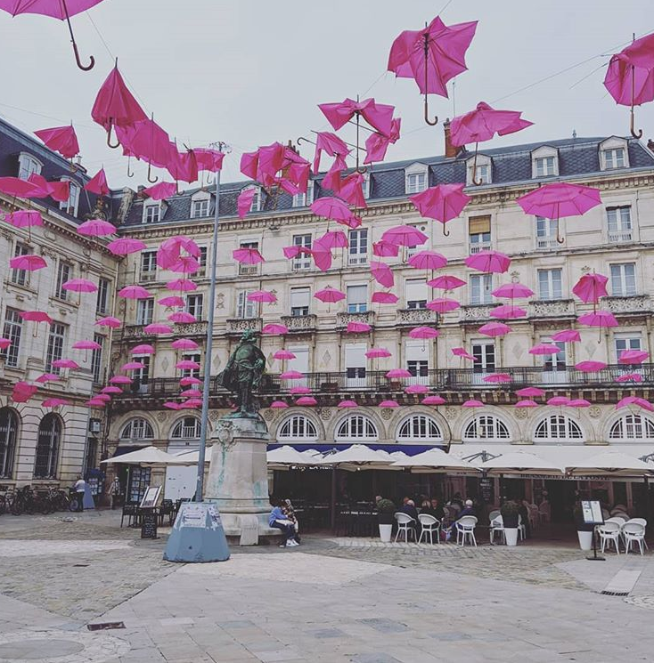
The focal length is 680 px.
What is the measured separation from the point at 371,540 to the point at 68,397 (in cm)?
1788

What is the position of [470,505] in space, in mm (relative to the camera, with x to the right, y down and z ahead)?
(3675, 4437, 17328)

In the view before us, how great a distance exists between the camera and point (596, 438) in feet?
84.5

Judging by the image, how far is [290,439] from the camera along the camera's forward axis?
29641mm

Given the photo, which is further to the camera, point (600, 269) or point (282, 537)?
point (600, 269)

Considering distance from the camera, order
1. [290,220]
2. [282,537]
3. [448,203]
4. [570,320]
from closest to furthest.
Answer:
[448,203]
[282,537]
[570,320]
[290,220]

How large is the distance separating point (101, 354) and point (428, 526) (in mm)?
20556

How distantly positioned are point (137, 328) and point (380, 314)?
12.1 m

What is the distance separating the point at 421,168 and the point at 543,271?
753cm

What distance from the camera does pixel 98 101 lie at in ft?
25.1

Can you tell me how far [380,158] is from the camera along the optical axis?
10859mm

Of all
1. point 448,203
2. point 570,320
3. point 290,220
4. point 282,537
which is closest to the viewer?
point 448,203

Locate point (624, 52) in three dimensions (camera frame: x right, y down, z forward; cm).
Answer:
(320, -300, 730)

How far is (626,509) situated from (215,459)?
48.6 ft

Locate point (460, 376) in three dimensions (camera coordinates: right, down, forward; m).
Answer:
(5.47, 1.87, 27.88)

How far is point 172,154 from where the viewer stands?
9578mm

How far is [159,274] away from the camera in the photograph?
33.8 m

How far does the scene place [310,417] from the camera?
29.7 meters

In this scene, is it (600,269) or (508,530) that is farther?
(600,269)

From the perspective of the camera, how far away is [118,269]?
112 ft

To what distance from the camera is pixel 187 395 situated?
28.4 meters

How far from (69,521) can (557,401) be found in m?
16.9

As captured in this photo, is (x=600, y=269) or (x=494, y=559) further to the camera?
(x=600, y=269)
